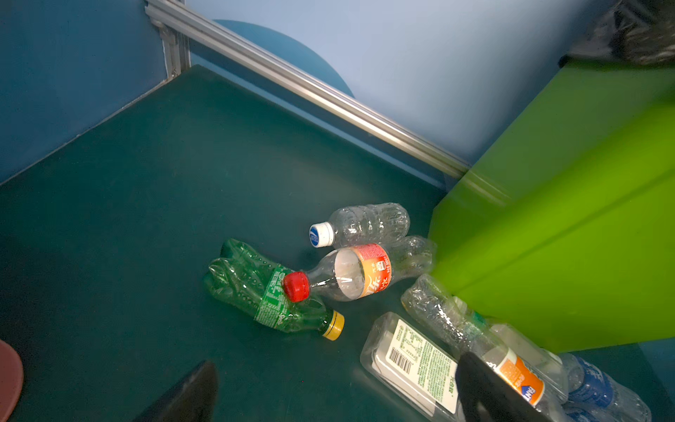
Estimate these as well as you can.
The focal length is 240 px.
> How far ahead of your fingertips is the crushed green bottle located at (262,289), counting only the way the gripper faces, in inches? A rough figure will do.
Approximately 5 in.
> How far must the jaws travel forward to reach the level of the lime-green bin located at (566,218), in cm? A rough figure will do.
Roughly 14 cm ahead of the tips.
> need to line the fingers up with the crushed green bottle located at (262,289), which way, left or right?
For the crushed green bottle located at (262,289), it's left.
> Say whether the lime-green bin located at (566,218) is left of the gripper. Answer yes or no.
No
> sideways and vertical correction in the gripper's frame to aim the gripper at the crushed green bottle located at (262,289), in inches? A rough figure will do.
Aligning the claw with the crushed green bottle located at (262,289) in the gripper's own frame takes 3 in left and 3 in down.
